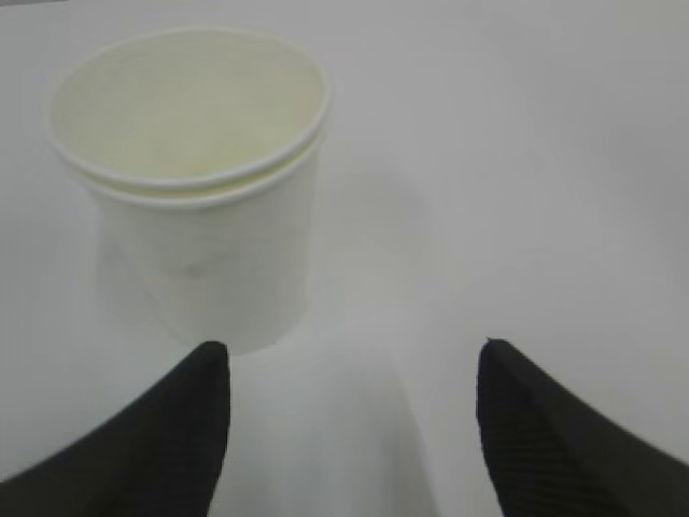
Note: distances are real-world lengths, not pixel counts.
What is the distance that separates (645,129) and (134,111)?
9.87 inches

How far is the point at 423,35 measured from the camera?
34.6 cm

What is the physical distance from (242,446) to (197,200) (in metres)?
0.08

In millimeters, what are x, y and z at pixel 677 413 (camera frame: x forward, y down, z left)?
(168, 54, -105)

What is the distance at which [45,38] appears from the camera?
12.86 inches

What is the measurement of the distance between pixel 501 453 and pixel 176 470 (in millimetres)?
57

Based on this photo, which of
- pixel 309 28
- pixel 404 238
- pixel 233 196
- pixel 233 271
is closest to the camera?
pixel 233 196

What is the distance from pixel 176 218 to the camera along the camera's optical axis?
12.0 cm

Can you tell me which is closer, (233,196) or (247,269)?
(233,196)

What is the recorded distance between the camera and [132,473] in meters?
0.07

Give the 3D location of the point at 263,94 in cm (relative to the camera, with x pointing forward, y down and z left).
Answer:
(16.6, -4.6, 2.6)

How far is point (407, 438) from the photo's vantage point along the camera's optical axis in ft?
0.53

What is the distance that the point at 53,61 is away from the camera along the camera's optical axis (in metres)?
0.31

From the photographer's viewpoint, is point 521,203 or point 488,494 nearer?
point 488,494

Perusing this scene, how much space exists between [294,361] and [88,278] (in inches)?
3.37

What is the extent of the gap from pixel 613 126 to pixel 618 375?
0.15 meters

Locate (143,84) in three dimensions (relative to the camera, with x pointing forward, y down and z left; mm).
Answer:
(156, -46, 59)

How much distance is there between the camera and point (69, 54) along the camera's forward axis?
0.31 meters

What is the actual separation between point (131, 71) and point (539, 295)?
0.16 m

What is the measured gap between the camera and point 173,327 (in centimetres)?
17.8

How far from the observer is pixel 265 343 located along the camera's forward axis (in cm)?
17.8

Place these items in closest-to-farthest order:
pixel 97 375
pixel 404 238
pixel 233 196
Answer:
pixel 233 196, pixel 97 375, pixel 404 238
